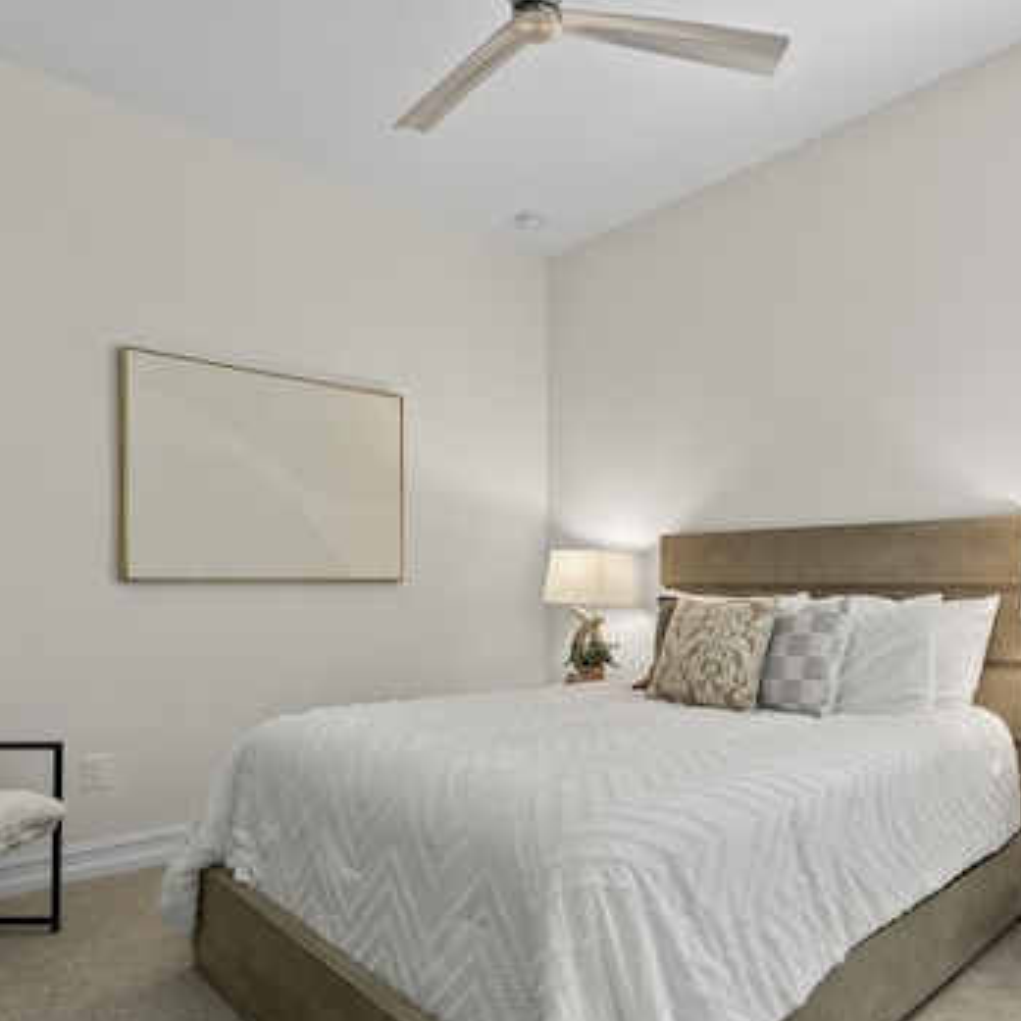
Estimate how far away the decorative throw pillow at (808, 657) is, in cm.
275.6
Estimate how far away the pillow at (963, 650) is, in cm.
284.6
